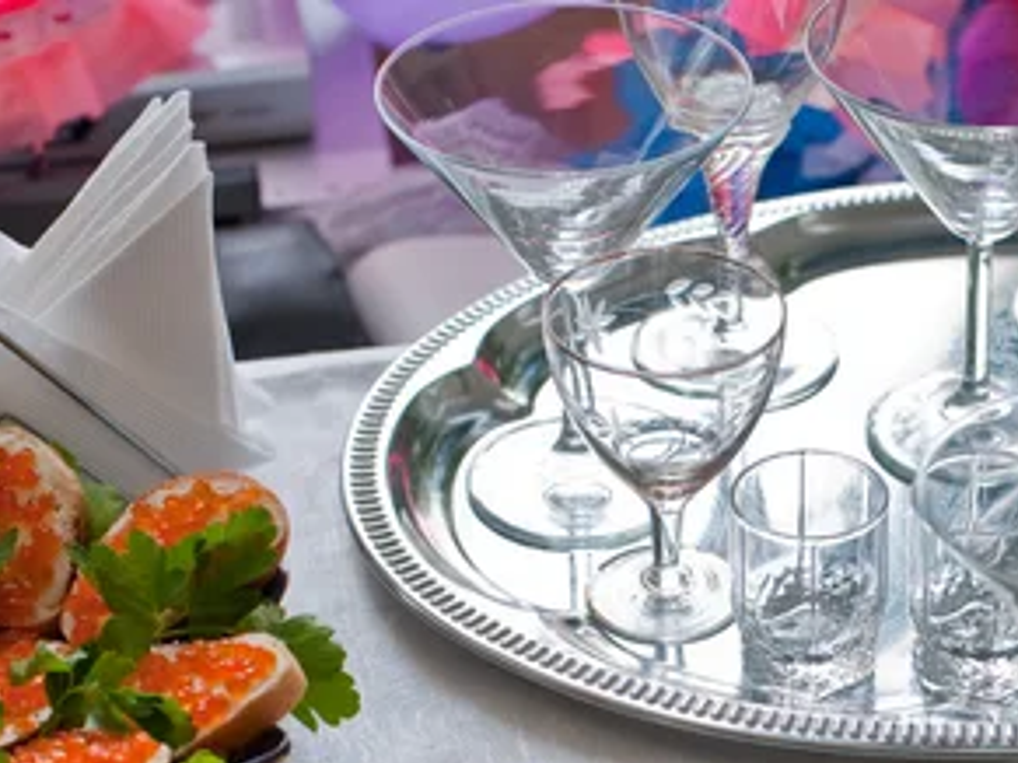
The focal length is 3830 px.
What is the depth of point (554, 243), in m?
1.142
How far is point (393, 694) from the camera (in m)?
1.101
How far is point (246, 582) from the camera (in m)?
1.059
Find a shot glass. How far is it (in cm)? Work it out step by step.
Pixel: (809, 568)
Endpoints: (809, 453), (809, 698)
Span in the image = 698 - 453 = 245 px
Real span ≈ 7.1 cm
Depth = focal length · real span / span in the image = 3830 · 7.1 / 245 = 111.0 cm
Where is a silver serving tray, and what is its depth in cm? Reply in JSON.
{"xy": [890, 348], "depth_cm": 126.3}
